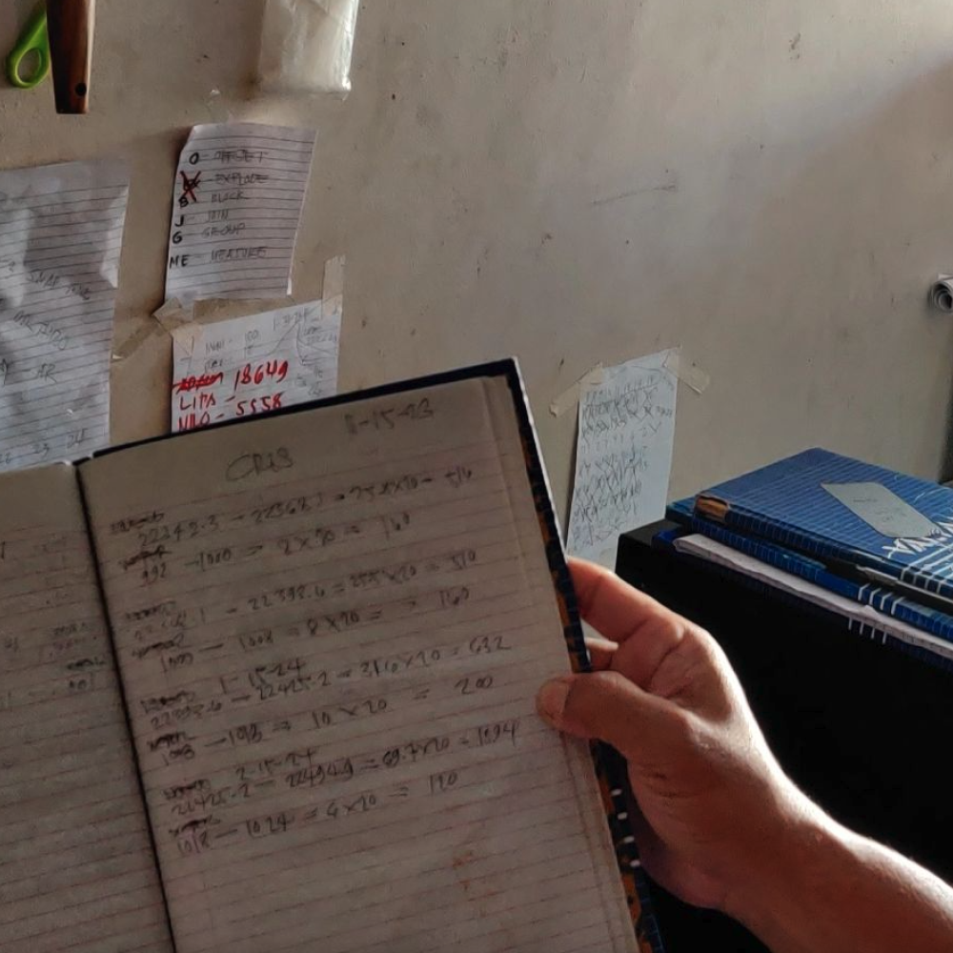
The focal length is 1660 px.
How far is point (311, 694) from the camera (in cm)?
95.5
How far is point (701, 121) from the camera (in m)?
1.736
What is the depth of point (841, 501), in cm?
153.2
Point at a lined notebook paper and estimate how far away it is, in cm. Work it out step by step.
Position in the image: (236, 211)
Endpoints: (210, 296), (265, 127)
Apparent size = √((265 − 210)² + (296 − 127)²) = 178 px
Actual size ≈ 14.5 cm
Distance from the camera = focal length × actual size / apparent size = 1660 × 14.5 / 178 = 135.2 cm
